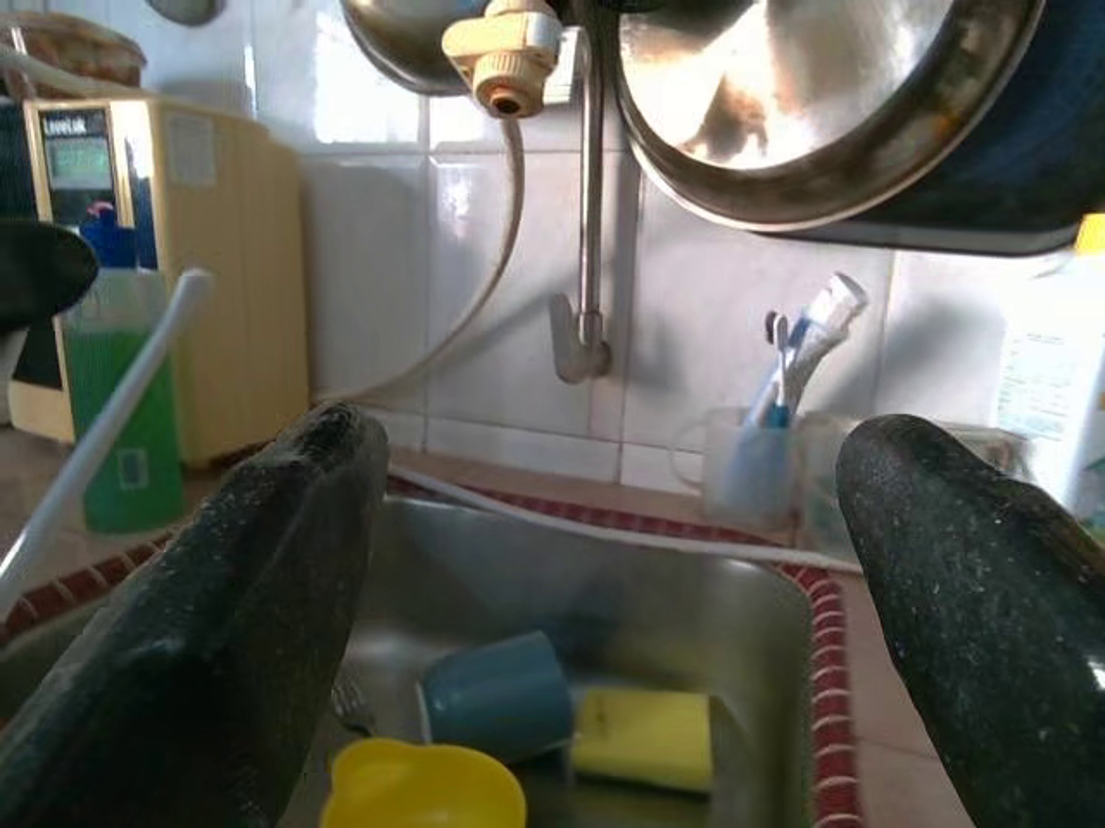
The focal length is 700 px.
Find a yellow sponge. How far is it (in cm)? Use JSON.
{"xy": [643, 732], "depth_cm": 47.2}
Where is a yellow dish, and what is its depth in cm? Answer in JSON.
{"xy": [423, 784], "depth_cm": 40.2}
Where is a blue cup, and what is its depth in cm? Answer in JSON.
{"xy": [496, 697], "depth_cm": 45.4}
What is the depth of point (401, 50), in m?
0.49
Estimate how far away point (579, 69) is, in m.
0.52
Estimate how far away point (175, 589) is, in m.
0.06
